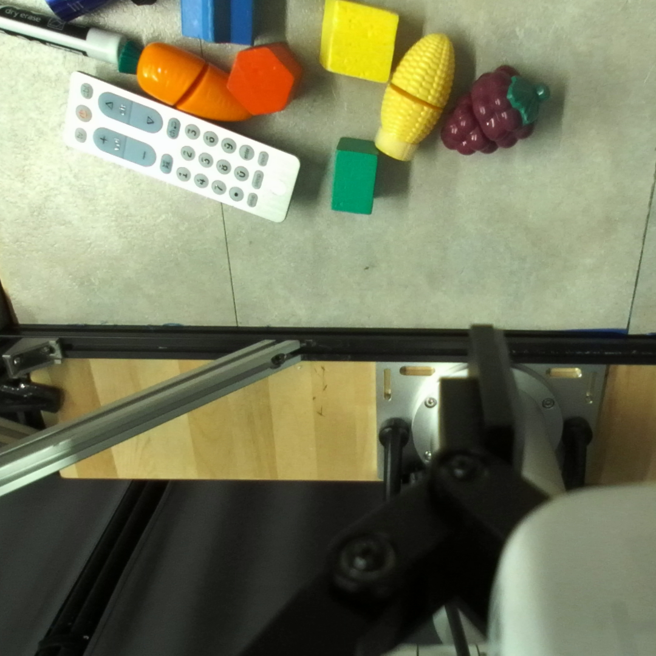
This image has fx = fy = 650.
how wide the remote at (124,128) is? Give it in centimeters. Just the number.
Answer:
4.6
Give the true size of the remote at (124,128) along its longest axis. Give it in centimeters. Just the number.
Answer:
14.9
Checking: how far is the remote at (124,128) from my camera right now? Give it in centimeters. Just the number.
Answer:
41.7
